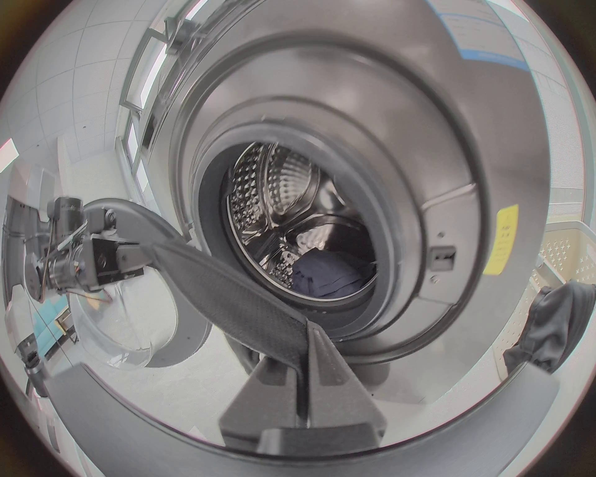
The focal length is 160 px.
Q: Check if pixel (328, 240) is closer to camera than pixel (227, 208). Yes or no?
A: No
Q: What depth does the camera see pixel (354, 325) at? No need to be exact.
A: About 178 millimeters.
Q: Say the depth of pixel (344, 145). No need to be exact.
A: 101 millimeters.
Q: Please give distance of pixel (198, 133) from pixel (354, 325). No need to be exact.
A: I'd say 313 millimeters.
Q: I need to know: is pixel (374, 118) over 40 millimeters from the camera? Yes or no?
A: Yes
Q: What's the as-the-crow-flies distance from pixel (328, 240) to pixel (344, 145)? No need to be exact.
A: Straight line: 408 millimeters.
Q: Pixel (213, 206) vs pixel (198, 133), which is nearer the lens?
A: Going with pixel (198, 133).
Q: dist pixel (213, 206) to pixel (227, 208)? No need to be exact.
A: Close to 40 millimeters.
